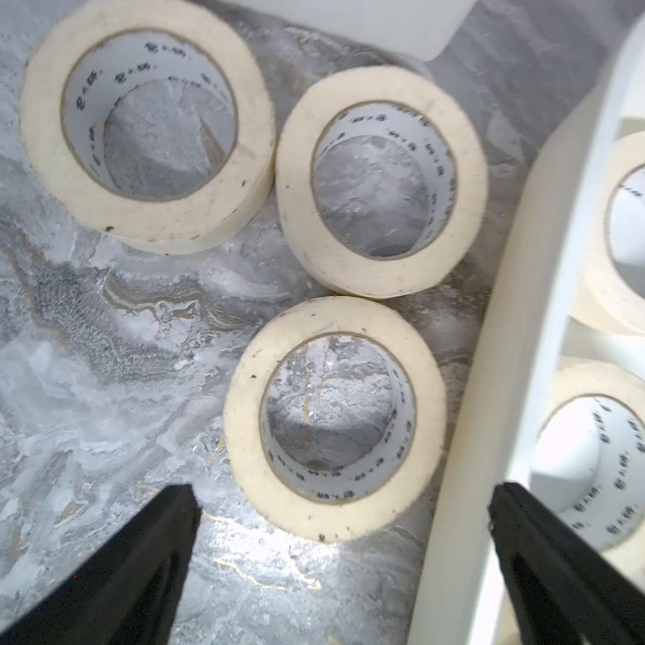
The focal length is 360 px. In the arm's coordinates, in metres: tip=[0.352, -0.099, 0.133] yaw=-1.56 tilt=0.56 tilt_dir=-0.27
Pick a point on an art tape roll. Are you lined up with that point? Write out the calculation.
Art tape roll: pixel (381, 101)
Going straight down, the gripper lands at: (307, 408)
Error right in the picture ≈ 0.035 m
Error up in the picture ≈ 0.157 m
Picture right, in the arm's axes = (cos(yaw), sin(yaw)) = (cos(-1.56), sin(-1.56)) = (0.011, -1.000)
Picture up, in the arm's axes = (-sin(yaw), cos(yaw)) = (1.000, 0.011)
Move = error right * picture right + error up * picture up = 0.035 * (0.011, -1.000) + 0.157 * (1.000, 0.011) = (0.157, -0.033) m
Target = tip + move = (0.352, -0.099) + (0.157, -0.033) = (0.509, -0.132) m
Length of the move = sqrt(0.157^2 + (-0.033)^2) = 0.160 m
Lined up (within 0.02 m)? 0.160 >= 0.02, so no
